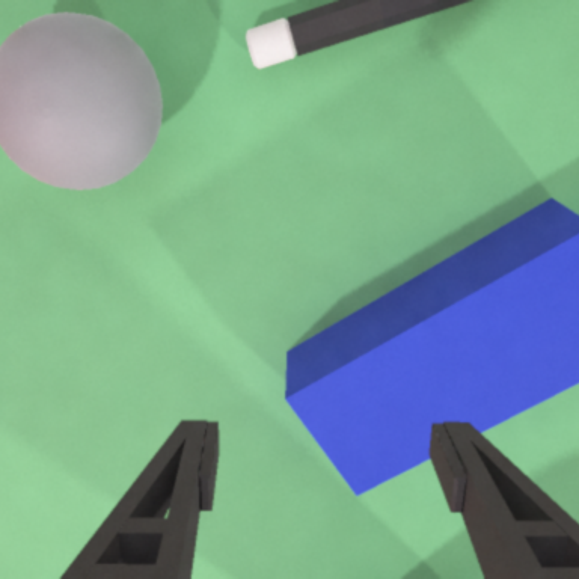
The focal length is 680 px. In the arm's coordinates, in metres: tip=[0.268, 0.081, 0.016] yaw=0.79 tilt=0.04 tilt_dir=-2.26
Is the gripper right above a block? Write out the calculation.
Block: at (465, 344)
Going straight down, the gripper lands at: (313, 268)
Offset right in the picture ≈ 0.040 m
Offset up in the picture ≈ -0.010 m
Picture right, in the arm's axes = (cos(yaw), sin(yaw)) = (cos(0.79), sin(0.79)) = (0.704, 0.710)
Picture up, in the arm's axes = (-sin(yaw), cos(yaw)) = (-0.710, 0.704)
Move = offset right × picture right + offset up × picture up = 0.040 × (0.704, 0.710) + (-0.010) × (-0.710, 0.704) = (0.035, 0.021) m
Goal = tip + move = (0.268, 0.081) + (0.035, 0.021) = (0.303, 0.102) m
Distance to move = √(0.035² + 0.021²) = 0.041 m
Lined up (within 0.02 m)? 0.041 ≥ 0.02, so no
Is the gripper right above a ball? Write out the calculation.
Ball: at (73, 101)
Going straight down, the gripper lands at: (313, 268)
Offset right in the picture ≈ -0.056 m
Offset up in the picture ≈ 0.053 m
Picture right, in the arm's axes = (cos(yaw), sin(yaw)) = (cos(0.79), sin(0.79)) = (0.704, 0.710)
Picture up, in the arm's axes = (-sin(yaw), cos(yaw)) = (-0.710, 0.704)
Move = offset right × picture right + offset up × picture up = -0.056 × (0.704, 0.710) + 0.053 × (-0.710, 0.704) = (-0.077, -0.002) m
Goal = tip + move = (0.268, 0.081) + (-0.077, -0.002) = (0.191, 0.079) m
Distance to move = √((-0.077)² + (-0.002)²) = 0.077 m
Lined up (within 0.02 m)? 0.077 ≥ 0.02, so no
